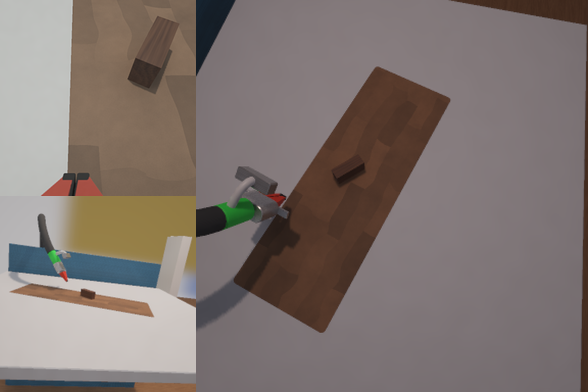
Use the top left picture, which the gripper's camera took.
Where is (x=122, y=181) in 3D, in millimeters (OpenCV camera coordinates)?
(19, 67, 145)

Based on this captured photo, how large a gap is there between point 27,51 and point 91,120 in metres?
0.11

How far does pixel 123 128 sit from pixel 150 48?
0.263 feet

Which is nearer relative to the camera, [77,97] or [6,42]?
[77,97]

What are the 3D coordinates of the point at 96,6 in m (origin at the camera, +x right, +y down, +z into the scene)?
(-0.002, -0.128, 0.252)

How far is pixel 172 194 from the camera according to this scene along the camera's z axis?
5.63 inches

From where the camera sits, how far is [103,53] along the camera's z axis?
0.691 feet

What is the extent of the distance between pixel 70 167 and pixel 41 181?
25 mm

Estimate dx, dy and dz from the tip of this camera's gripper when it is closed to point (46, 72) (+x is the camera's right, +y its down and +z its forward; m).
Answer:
(-0.043, -0.075, 0.087)

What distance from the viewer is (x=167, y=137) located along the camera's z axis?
16.6cm

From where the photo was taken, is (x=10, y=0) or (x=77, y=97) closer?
(x=77, y=97)

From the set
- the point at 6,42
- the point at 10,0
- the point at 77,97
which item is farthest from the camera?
the point at 10,0

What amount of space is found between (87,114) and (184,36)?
0.548ft

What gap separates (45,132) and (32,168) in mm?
31

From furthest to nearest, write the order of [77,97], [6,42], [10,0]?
[10,0] → [6,42] → [77,97]

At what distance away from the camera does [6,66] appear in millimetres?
192

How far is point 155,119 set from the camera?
174 millimetres

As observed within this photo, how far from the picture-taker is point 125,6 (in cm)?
25.7

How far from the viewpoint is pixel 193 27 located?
245mm

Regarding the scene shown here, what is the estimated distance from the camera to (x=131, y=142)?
16.1 centimetres

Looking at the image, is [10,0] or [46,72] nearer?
[46,72]

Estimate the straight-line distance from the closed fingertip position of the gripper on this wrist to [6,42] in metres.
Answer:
0.18

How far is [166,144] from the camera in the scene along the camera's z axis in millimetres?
163

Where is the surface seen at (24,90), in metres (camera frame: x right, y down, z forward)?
(-0.074, -0.008, 0.179)

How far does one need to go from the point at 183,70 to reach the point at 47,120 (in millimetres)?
158
